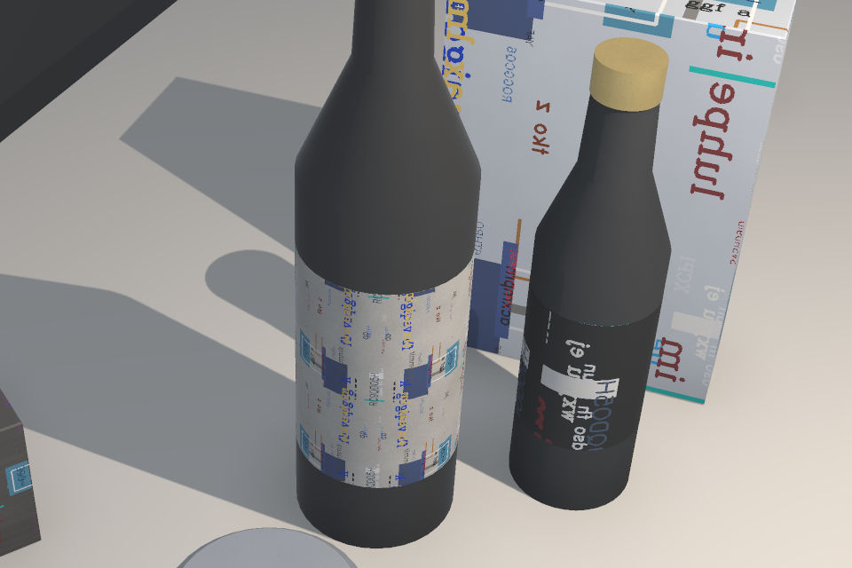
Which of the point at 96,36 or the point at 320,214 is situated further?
the point at 96,36

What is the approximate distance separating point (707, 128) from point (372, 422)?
0.675 feet

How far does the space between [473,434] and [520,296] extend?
0.253ft

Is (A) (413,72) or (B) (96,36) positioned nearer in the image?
(A) (413,72)

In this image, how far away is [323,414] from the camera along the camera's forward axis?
646 millimetres

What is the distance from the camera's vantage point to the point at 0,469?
2.104 feet

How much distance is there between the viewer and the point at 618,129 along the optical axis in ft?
1.963

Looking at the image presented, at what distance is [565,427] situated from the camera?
2.231 feet

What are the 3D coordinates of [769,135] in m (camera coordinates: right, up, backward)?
(0.231, 0.100, -0.993)

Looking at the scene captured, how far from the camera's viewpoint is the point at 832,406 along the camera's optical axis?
780mm

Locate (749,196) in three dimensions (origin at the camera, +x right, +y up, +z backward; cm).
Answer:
(15.2, 4.1, -69.4)

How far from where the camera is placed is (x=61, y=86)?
1.302m

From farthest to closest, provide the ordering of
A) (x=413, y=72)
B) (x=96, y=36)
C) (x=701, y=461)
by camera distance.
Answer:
1. (x=96, y=36)
2. (x=701, y=461)
3. (x=413, y=72)

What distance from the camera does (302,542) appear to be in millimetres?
541

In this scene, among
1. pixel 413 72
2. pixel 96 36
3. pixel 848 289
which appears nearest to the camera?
pixel 413 72

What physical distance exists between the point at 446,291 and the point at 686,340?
0.195 meters

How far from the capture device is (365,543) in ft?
2.246

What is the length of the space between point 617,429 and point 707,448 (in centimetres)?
8.7

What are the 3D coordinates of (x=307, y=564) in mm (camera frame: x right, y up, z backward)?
(-43, -101, -533)

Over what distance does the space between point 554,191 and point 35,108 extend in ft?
2.246

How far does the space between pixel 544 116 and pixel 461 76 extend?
4.4cm

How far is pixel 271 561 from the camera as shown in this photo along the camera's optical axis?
0.533 m

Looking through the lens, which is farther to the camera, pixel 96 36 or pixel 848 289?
pixel 96 36
